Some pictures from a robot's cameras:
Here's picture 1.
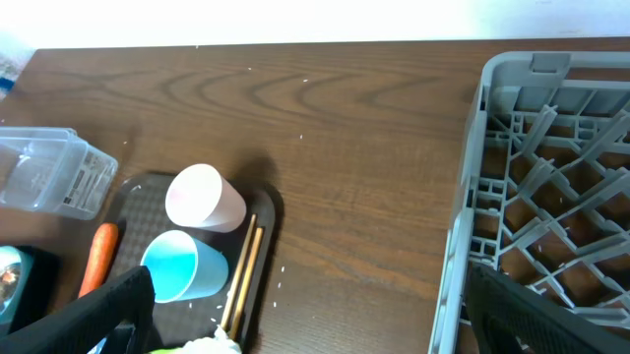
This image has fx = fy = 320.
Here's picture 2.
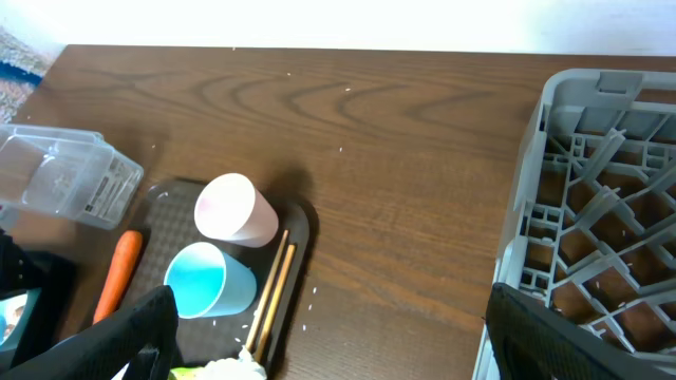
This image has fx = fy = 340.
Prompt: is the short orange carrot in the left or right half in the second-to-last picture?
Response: Left

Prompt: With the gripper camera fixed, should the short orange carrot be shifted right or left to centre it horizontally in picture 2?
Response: Right

